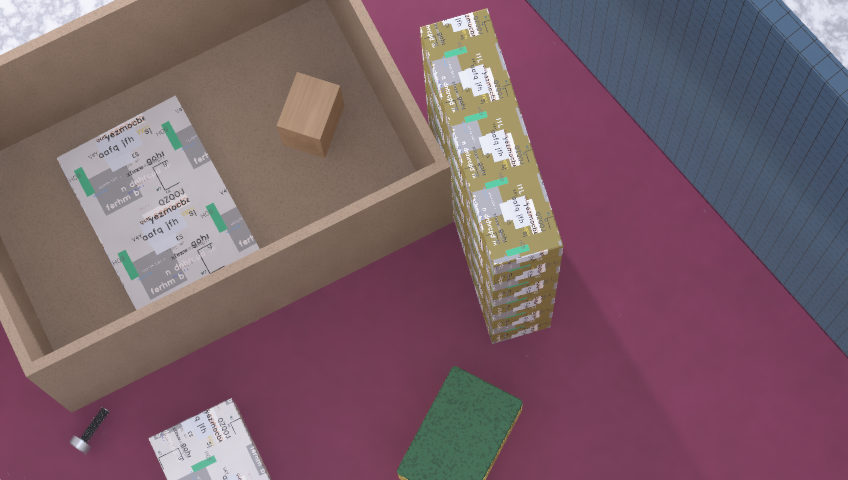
Along the camera's viewing axis, the spot at pixel (6, 44) is 259 centimetres out.
The box located at (491, 176) has a depth from the camera of 140 centimetres.
The distance from the sponge located at (461, 431) to the box located at (491, 176) is 29 centimetres.
Measured from the camera, the spot at pixel (310, 18) is 174 centimetres away.
Measured from the camera, the block located at (310, 115) is 166 centimetres away.
The camera is separated from the bolt located at (88, 432) by 164 centimetres.
